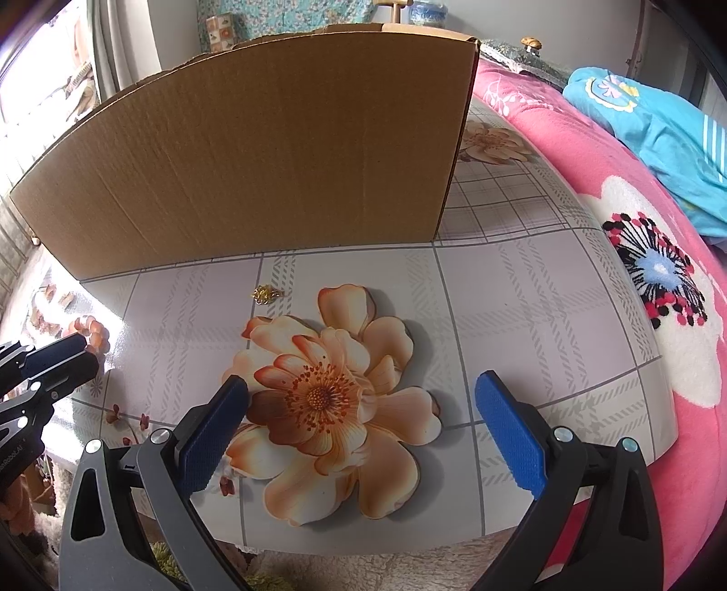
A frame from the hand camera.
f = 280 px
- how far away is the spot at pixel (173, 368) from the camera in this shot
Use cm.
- 11.9cm
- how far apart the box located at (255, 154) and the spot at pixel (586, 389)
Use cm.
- 18.3cm
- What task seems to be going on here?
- Possibly picking up a small gold item
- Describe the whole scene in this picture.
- A black gripper with blue pads on its fingers is held over a table covered with a plaid and floral cloth. A large piece of brown cardboard stands across the table, and a small gold-coloured item lies in front of it. To the right there is pink fabric with a flower design and something bright blue resting on it.
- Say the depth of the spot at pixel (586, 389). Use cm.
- 9.6cm
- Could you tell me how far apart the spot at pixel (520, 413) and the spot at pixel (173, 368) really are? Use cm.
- 15.6cm
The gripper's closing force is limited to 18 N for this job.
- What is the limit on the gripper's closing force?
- 18 N
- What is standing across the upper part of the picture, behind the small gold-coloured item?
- It is a large brown cardboard panel, which looks like the side of a box.
